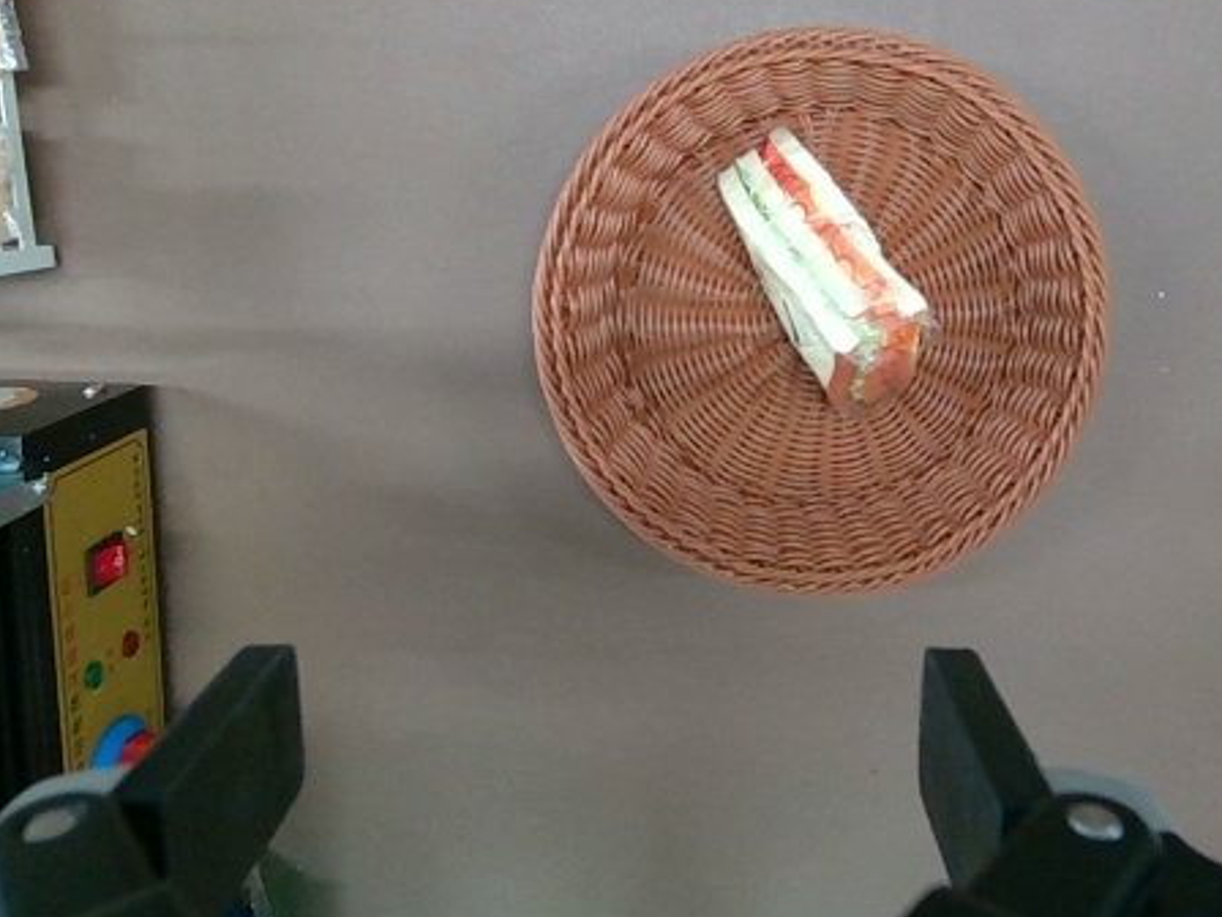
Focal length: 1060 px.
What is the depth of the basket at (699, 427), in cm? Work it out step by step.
Real size ≈ 29.5 cm
Opposite edges: (533, 311), (1106, 311)
Size in the image = 1106 - 533 = 573 px
Distance from the camera = focal length · real size / size in the image = 1060 · 29.5 / 573 = 54.6 cm
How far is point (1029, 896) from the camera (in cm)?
9.3
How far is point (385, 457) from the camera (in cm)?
61.1
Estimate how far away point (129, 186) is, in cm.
59.0
